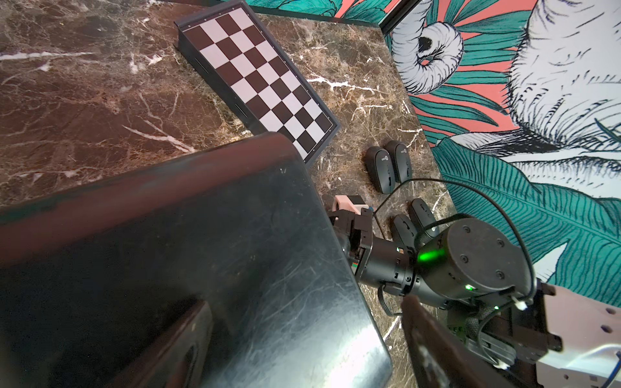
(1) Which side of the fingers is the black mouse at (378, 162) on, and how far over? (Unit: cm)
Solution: 14.5 centimetres to the right.
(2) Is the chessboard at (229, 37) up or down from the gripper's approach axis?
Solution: Up.
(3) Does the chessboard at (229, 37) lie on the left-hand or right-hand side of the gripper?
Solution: Left.
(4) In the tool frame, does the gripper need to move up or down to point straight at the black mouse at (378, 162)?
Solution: Down.
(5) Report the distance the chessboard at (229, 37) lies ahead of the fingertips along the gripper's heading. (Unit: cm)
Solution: 30.8 centimetres.
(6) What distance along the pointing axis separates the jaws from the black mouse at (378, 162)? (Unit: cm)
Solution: 34.0 centimetres.
